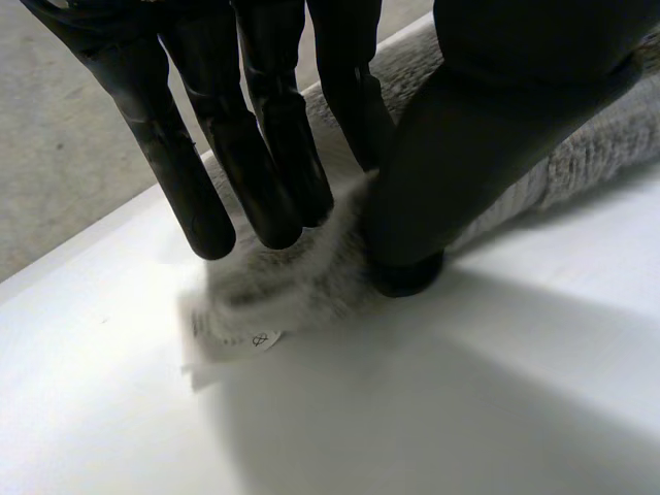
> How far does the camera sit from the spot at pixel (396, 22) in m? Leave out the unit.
0.721
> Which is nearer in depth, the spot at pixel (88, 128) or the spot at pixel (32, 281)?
spot at pixel (32, 281)
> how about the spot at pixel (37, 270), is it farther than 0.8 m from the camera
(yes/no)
No
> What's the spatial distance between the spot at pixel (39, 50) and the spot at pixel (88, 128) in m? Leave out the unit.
0.096
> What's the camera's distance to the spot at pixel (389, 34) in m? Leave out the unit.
0.719
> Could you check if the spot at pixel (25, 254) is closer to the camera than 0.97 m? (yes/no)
Yes
